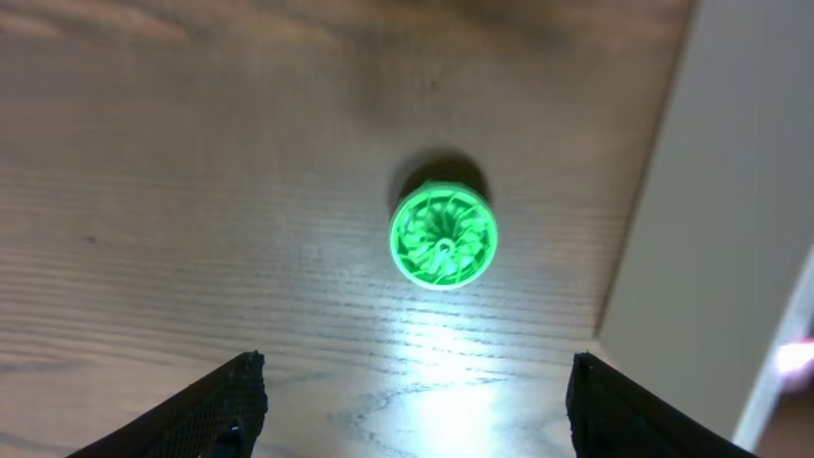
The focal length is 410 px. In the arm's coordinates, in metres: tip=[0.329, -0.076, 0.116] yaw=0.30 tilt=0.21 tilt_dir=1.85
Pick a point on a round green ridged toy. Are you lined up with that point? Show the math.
Round green ridged toy: at (445, 224)
Spot straight below the gripper: (406, 246)
Error right in the image ≈ 0.018 m
Error up in the image ≈ 0.011 m
Image right, in the arm's axes = (cos(yaw), sin(yaw)) = (cos(0.30), sin(0.30)) = (0.955, 0.296)
Image up, in the arm's axes = (-sin(yaw), cos(yaw)) = (-0.296, 0.955)
Move = error right × image right + error up × image up = 0.018 × (0.955, 0.296) + 0.011 × (-0.296, 0.955) = (0.014, 0.016) m
Target = tip + move = (0.329, -0.076) + (0.014, 0.016) = (0.343, -0.060) m
Length of the move = √(0.014² + 0.016²) = 0.021 m
Lined up (within 0.02 m)? 0.021 ≥ 0.02, so no
